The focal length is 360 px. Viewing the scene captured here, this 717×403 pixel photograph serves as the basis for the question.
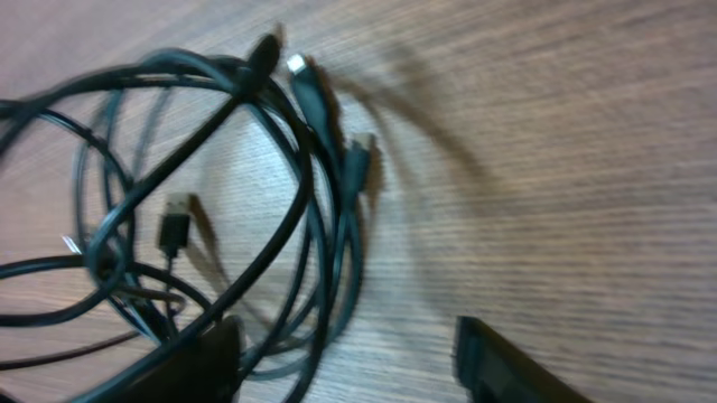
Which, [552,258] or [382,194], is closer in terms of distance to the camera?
[552,258]

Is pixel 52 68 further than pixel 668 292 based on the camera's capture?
Yes

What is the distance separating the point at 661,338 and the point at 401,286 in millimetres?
78

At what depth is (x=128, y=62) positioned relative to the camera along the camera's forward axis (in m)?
0.210

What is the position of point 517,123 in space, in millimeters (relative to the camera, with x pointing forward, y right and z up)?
(115, 51, 24)

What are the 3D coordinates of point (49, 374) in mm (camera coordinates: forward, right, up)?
(290, -246, -140)

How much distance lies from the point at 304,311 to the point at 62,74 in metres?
0.242

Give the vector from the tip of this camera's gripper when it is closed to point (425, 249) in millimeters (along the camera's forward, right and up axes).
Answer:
(38, 26, 17)

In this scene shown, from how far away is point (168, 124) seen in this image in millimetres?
197

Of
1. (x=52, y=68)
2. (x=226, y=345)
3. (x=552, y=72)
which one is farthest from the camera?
(x=52, y=68)

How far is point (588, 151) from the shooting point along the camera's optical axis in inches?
4.17

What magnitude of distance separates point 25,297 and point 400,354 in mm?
338

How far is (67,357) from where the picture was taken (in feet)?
0.900

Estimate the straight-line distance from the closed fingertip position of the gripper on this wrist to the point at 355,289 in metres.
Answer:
0.051

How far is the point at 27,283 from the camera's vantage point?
299 mm

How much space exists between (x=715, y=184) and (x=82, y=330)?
349 millimetres

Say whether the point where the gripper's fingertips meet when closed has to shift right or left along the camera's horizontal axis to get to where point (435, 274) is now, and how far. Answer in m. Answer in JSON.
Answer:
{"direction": "right", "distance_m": 0.029}

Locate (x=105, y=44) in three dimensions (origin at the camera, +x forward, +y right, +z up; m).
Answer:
(0.220, -0.152, 0.096)

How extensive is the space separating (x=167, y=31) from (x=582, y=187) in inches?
8.12

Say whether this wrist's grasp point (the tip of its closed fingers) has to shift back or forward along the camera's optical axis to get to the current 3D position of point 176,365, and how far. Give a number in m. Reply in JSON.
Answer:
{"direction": "back", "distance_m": 0.029}

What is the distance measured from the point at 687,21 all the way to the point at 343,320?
0.472 feet

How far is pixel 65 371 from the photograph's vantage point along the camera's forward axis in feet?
0.908

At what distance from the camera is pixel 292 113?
14.4 centimetres

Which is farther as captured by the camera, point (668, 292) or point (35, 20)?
point (35, 20)

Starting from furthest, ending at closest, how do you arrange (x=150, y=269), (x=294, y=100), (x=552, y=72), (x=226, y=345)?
(x=150, y=269) → (x=294, y=100) → (x=552, y=72) → (x=226, y=345)

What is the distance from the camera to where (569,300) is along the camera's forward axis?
111 millimetres

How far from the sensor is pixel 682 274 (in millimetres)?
98
